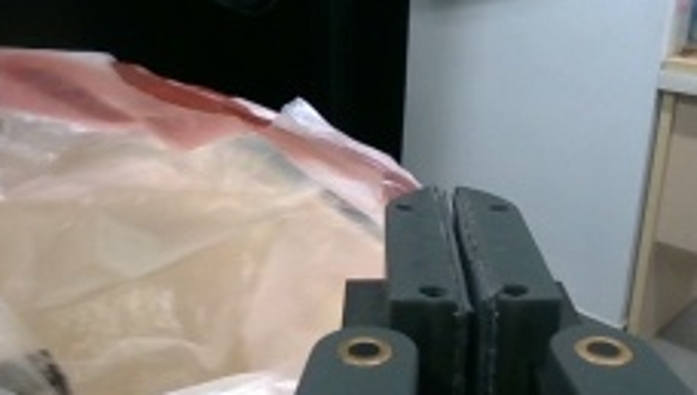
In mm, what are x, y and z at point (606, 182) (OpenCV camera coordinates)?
(605, -36, 1519)

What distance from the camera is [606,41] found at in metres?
1.431

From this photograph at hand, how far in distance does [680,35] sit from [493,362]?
1503 mm

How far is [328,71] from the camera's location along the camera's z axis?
1.627 m

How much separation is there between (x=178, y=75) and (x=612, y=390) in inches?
61.97

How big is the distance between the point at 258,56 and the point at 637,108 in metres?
0.902

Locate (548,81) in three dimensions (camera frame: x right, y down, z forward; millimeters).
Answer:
(479, -277, 1558)

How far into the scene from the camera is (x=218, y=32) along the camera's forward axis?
158.3cm

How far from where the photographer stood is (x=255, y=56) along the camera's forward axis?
5.450ft

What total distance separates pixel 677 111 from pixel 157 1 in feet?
3.759

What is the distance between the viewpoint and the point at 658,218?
58.35 inches

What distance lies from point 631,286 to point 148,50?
123.9 centimetres

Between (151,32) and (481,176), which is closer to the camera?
(151,32)

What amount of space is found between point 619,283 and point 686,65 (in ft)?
1.751

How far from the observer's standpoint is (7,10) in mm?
1274

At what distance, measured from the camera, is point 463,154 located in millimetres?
1808

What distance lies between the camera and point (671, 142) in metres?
1.411

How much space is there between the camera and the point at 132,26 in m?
1.447

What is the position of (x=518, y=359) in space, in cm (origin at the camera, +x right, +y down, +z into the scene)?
(2.1, 2.0, 7.9)
